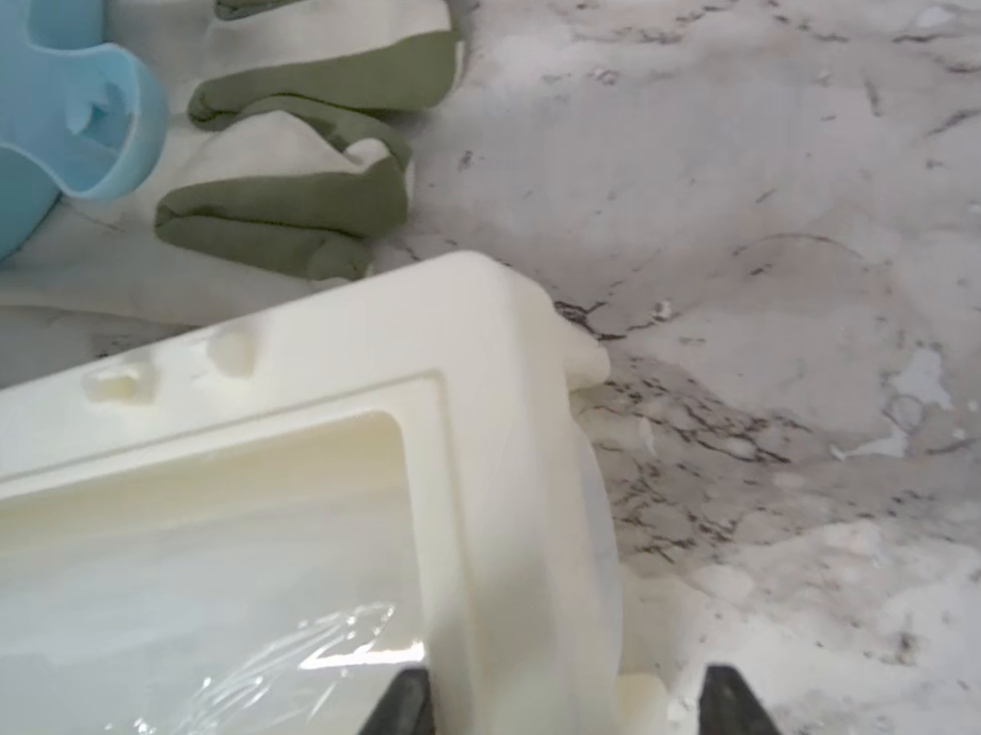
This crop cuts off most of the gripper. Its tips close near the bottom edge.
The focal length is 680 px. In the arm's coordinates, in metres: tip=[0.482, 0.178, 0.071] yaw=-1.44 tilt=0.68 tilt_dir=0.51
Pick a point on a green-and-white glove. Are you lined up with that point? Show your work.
Green-and-white glove: at (312, 74)
Spot straight below the gripper: (555, 713)
Offset right in the picture ~ -0.092 m
Offset up in the picture ~ 0.135 m
Picture right, in the arm's axes = (cos(yaw), sin(yaw)) = (cos(-1.44), sin(-1.44)) = (0.130, -0.991)
Picture up, in the arm's axes = (-sin(yaw), cos(yaw)) = (0.991, 0.130)
Move = offset right * picture right + offset up * picture up = -0.092 * (0.130, -0.991) + 0.135 * (0.991, 0.130) = (0.122, 0.109) m
Target = tip + move = (0.482, 0.178) + (0.122, 0.109) = (0.604, 0.287) m
Distance to move = sqrt(0.122**2 + 0.109**2) = 0.164 m
Lined up (within 0.02 m)? 0.164 >= 0.02, so no
